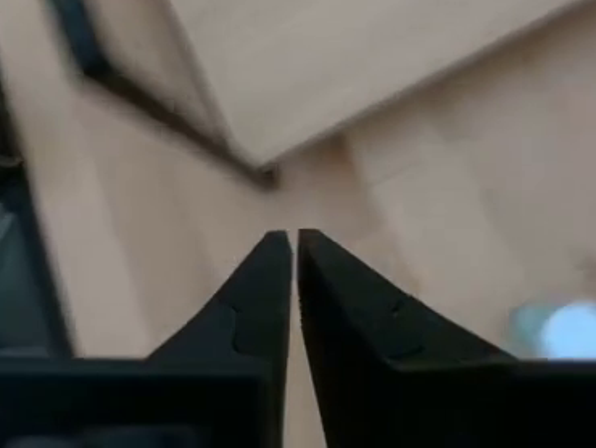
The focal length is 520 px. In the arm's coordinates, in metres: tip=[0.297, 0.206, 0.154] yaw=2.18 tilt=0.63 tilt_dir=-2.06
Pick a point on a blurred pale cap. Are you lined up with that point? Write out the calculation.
Blurred pale cap: pixel (575, 327)
Spot straight below the gripper: (366, 257)
Gap right in the picture ≈ 0.076 m
Gap up in the picture ≈ -0.025 m
Picture right, in the arm's axes = (cos(yaw), sin(yaw)) = (cos(2.18), sin(2.18)) = (-0.572, 0.820)
Picture up, in the arm's axes = (-sin(yaw), cos(yaw)) = (-0.820, -0.572)
Move = gap right · picture right + gap up · picture up = 0.076 · (-0.572, 0.820) + (-0.025) · (-0.820, -0.572) = (-0.023, 0.077) m
Goal = tip + move = (0.297, 0.206) + (-0.023, 0.077) = (0.274, 0.283) m
Distance to move = √((-0.023)² + 0.077²) = 0.080 m
Lined up (within 0.02 m)? 0.080 ≥ 0.02, so no
